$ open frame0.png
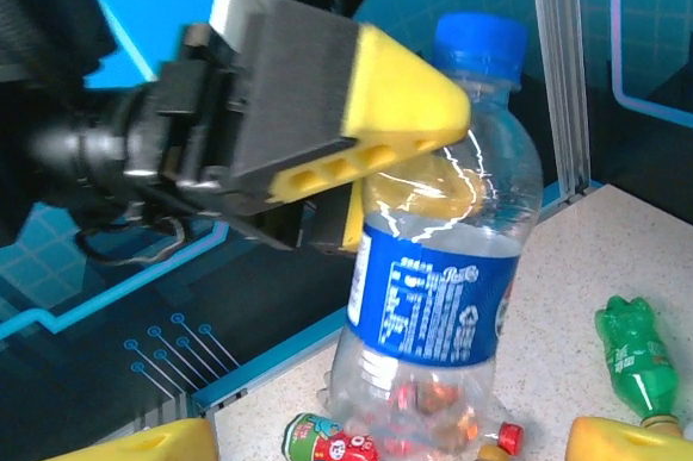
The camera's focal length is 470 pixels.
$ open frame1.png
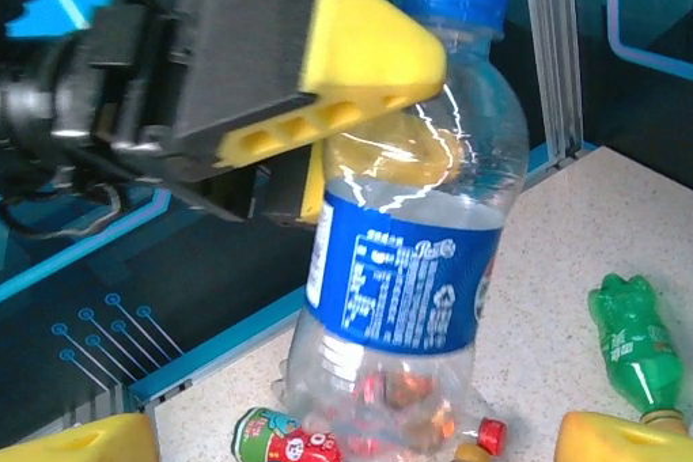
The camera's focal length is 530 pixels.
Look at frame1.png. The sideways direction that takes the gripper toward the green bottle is right.
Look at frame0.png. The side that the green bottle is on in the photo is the right.
